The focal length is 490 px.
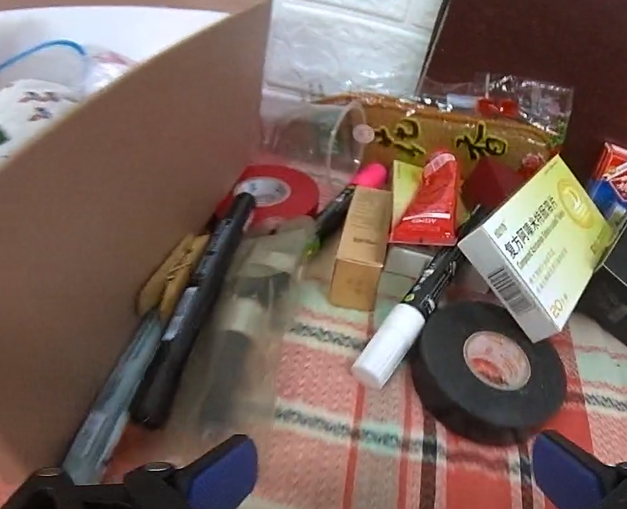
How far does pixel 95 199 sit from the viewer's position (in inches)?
6.06

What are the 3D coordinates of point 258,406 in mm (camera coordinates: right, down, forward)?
(-25, 64, 203)

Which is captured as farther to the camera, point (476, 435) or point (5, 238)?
point (476, 435)

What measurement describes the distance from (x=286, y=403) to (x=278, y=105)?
9.84 inches

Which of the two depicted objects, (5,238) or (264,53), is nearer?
(5,238)

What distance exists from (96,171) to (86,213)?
0.01 meters

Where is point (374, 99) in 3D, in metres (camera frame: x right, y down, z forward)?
(0.041, -0.115, 0.351)

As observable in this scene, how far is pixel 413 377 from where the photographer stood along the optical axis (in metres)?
0.23

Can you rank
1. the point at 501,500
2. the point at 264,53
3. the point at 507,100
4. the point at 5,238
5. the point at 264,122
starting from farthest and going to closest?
the point at 264,122 → the point at 507,100 → the point at 264,53 → the point at 501,500 → the point at 5,238

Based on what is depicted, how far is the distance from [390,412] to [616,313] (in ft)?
0.52

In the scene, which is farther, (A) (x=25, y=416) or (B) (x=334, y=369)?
(B) (x=334, y=369)

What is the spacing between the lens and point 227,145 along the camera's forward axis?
0.919ft

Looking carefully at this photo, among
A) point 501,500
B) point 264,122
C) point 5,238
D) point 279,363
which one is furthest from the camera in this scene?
point 264,122

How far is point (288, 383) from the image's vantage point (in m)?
0.22

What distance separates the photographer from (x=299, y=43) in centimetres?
36.5

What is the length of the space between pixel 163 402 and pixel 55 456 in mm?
50

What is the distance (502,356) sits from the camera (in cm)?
22.6

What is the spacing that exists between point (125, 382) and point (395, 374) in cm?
12.4

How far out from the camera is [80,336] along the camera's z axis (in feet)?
0.53

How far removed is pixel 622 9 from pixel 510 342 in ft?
0.84

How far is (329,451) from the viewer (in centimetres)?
19.2

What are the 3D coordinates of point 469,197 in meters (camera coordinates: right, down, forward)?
(0.109, -0.042, 0.337)

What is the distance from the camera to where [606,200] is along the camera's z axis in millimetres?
337
